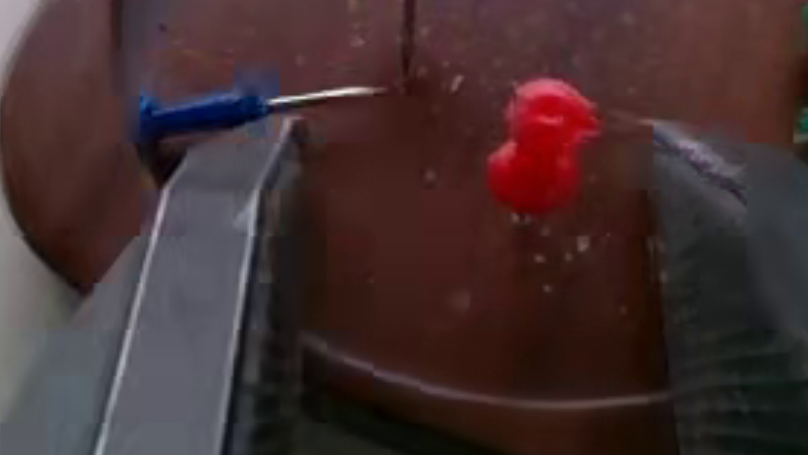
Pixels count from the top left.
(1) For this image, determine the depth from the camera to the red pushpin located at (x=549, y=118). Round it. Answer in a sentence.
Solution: Measured from the camera, the red pushpin located at (x=549, y=118) is 11cm away.
